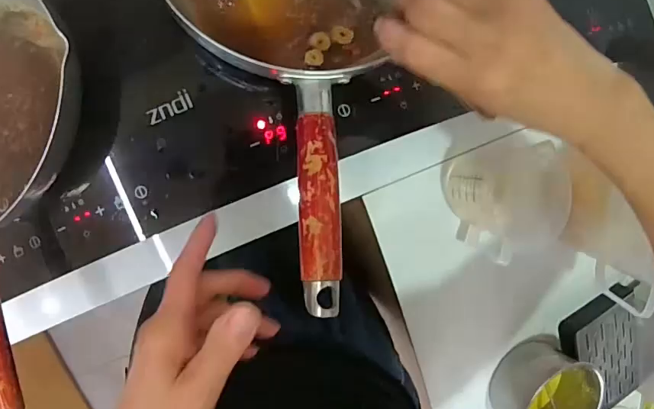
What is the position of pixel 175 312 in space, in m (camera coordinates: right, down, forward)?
(-0.084, 0.060, 0.246)

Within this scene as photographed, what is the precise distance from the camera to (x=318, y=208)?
0.295 m

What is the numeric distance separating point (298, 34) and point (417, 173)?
215 millimetres

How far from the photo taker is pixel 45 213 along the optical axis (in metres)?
0.351

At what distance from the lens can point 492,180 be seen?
529 mm

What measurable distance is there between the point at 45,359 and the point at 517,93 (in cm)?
128.9

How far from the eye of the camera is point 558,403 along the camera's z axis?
0.555m

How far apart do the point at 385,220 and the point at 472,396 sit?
274 millimetres

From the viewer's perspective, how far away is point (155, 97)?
36.0 centimetres

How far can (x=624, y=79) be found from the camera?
20.7 centimetres

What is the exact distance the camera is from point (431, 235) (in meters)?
0.520

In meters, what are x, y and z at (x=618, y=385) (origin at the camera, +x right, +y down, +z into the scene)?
(0.455, 0.251, 0.569)

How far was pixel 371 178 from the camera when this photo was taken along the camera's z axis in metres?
0.502

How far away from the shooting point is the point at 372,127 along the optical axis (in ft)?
1.313

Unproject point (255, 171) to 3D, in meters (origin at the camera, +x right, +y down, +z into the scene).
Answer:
(-0.060, -0.028, 0.391)
